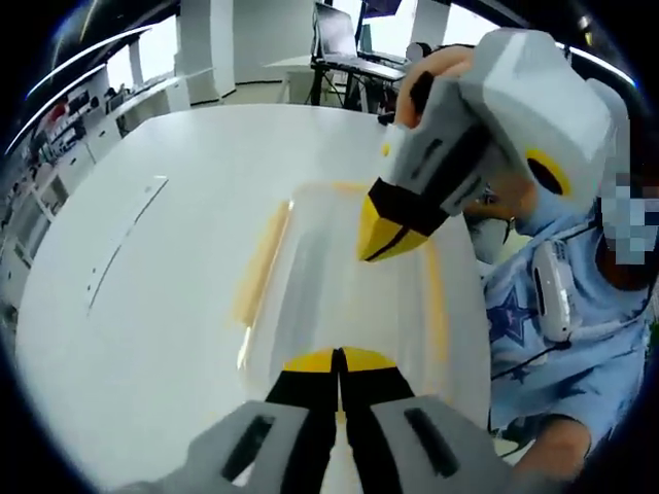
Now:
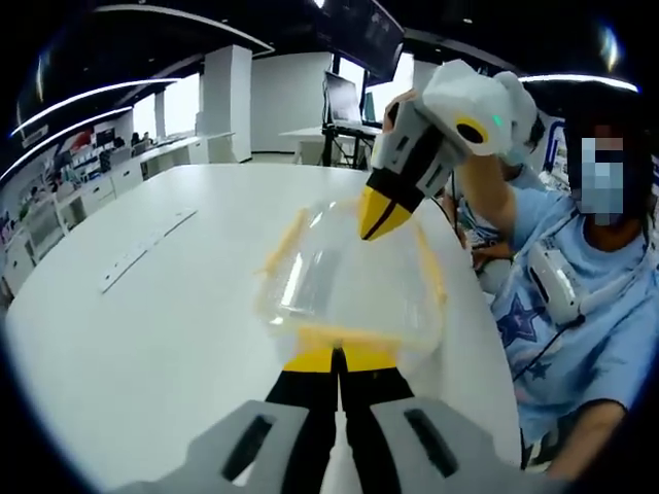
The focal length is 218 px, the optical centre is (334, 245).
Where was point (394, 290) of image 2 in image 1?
[390, 289]
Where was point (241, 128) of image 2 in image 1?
[223, 62]
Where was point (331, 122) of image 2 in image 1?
[321, 57]
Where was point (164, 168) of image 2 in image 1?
[142, 118]
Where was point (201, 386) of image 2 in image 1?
[205, 409]
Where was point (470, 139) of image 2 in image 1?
[541, 181]
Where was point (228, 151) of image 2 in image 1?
[209, 87]
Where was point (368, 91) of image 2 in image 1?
[365, 22]
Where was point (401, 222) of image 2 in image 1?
[413, 247]
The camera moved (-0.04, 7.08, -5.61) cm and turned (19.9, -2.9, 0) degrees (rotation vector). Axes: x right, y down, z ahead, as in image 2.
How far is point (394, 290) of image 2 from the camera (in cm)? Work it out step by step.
In image 1: (390, 289)
Lens distortion: small
Without the rotation = (390, 289) rotated by (-19.9, 2.9, 0) degrees = (411, 379)
Disparity in y = 379 - 290 = 89 px
Pixels from centre = 379 - 245 = 134 px
Depth = (focal length * move down - pixels from centre * move ahead) / disparity = (218 * 7.08 - 134 * (-5.61)) / 89 = (1543.44 - (-751.74)) / 89 = 2295.18 / 89 = 25.8 cm
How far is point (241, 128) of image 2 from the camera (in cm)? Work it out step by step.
In image 1: (223, 62)
Lens distortion: too large to triangulate
Estimated depth ≈ 348.2 cm
